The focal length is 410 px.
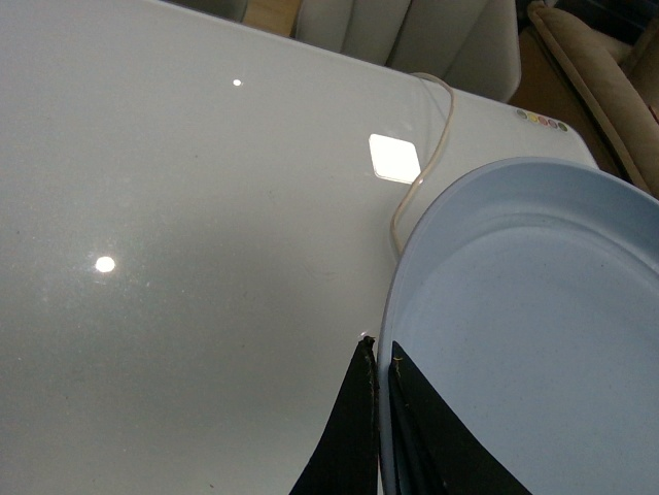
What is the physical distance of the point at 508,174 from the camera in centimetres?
13.9

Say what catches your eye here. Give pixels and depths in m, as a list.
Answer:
- pale blue plate (525, 330): 0.138 m

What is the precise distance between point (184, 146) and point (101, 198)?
0.352 feet

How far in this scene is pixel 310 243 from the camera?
43.6 cm

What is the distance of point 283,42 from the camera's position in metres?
0.613

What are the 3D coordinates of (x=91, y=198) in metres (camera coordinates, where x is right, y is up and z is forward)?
(-0.218, 0.050, 0.373)

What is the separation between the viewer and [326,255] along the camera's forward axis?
1.434 ft

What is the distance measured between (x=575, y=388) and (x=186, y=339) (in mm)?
286

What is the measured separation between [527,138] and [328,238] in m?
0.497

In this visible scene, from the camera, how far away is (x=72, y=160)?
0.386 m

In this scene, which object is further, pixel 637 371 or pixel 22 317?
pixel 22 317

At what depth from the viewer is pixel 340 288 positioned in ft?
1.381

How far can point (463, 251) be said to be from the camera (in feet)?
0.466

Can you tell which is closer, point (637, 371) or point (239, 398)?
point (637, 371)

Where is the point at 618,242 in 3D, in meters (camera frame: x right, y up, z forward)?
(0.120, 0.004, 0.170)

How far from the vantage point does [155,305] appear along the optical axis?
1.124 ft

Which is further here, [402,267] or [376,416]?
[402,267]

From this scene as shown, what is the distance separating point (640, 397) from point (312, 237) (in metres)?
0.334
